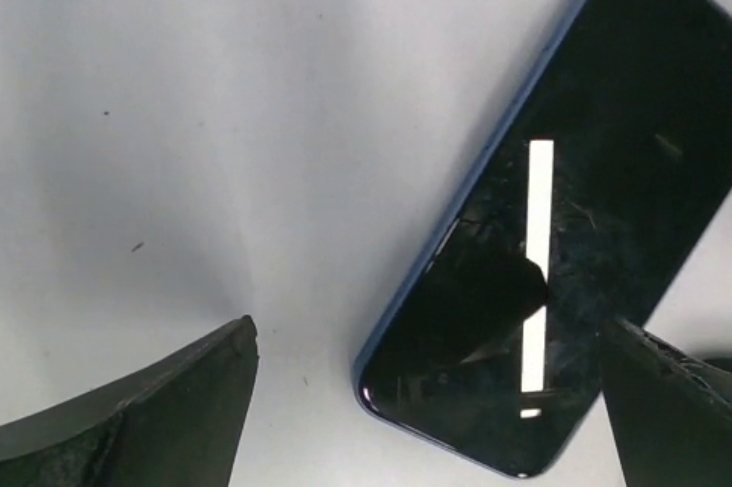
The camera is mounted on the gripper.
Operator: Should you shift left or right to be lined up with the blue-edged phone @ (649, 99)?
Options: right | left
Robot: right
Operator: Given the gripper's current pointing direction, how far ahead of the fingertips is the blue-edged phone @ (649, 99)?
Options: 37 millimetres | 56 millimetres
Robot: 56 millimetres
